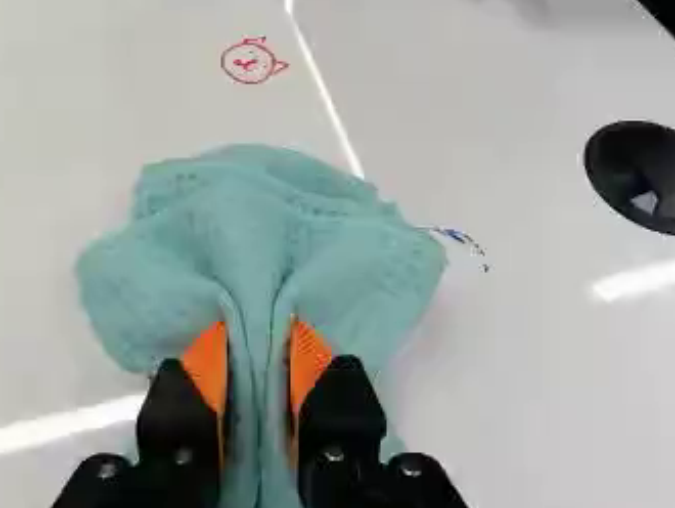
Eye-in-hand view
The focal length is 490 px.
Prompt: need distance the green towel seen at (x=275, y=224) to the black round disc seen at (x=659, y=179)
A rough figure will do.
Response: 263 mm

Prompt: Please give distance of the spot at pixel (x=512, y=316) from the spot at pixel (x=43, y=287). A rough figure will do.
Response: 263 mm

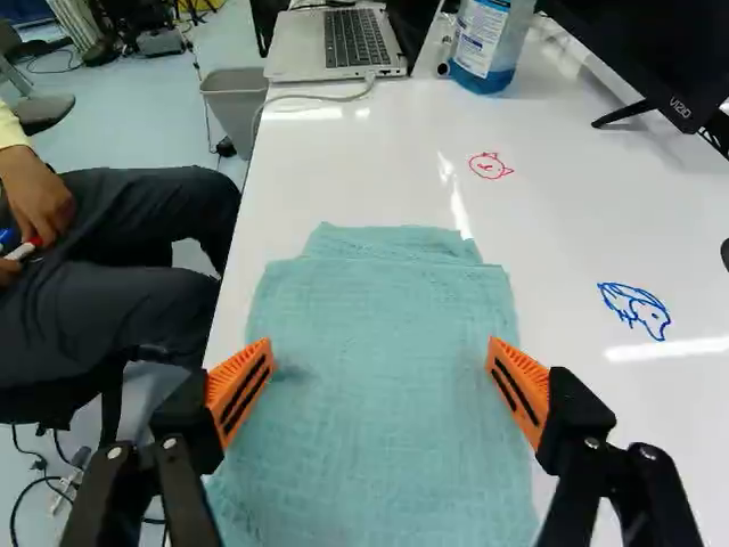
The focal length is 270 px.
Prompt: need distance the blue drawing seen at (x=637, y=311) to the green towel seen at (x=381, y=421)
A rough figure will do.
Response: 225 mm

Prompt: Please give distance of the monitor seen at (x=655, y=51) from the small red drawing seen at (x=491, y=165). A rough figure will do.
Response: 238 mm

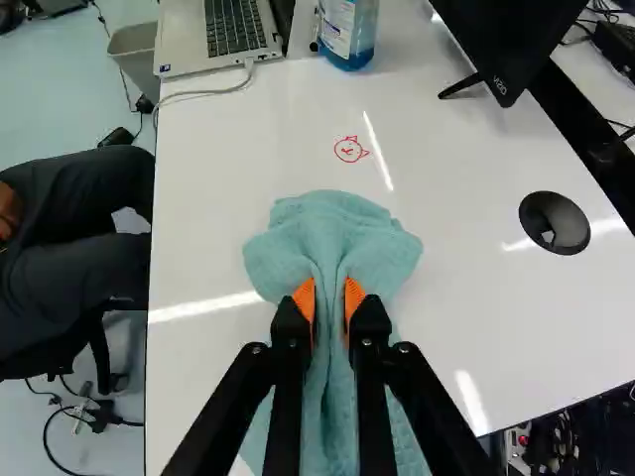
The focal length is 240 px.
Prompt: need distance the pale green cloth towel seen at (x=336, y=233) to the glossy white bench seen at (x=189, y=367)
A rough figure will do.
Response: 206 mm

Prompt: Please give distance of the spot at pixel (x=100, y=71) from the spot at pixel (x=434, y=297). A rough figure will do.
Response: 2532 mm

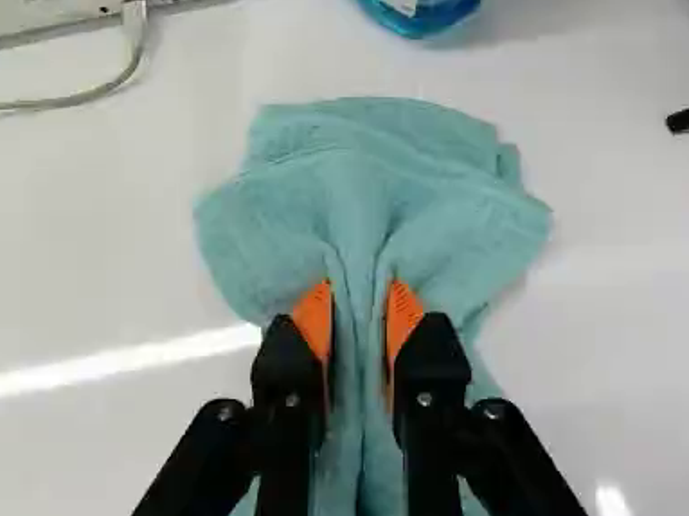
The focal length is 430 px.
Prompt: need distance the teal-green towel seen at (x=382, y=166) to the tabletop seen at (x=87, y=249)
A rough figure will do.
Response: 158 mm

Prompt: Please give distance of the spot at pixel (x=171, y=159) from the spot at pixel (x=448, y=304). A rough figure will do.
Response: 168 mm

